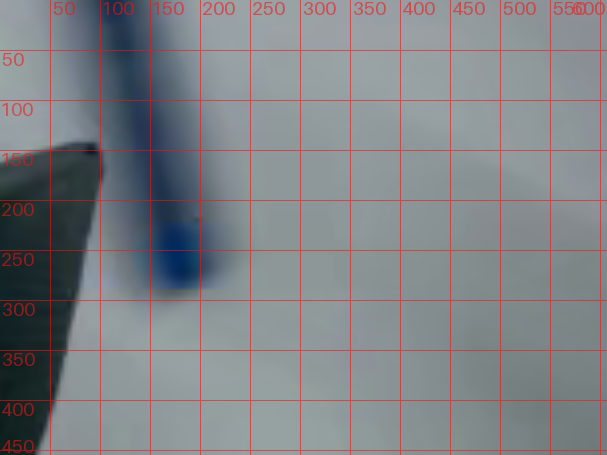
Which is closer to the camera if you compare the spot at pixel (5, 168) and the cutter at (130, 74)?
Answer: spot at pixel (5, 168)
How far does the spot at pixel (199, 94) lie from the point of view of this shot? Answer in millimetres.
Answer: 169
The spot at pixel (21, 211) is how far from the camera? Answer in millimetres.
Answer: 78
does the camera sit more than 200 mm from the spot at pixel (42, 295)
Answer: no
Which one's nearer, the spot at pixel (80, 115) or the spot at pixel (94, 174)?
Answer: spot at pixel (94, 174)
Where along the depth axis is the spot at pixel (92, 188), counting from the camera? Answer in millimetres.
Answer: 102
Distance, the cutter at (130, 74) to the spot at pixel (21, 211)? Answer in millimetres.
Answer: 98
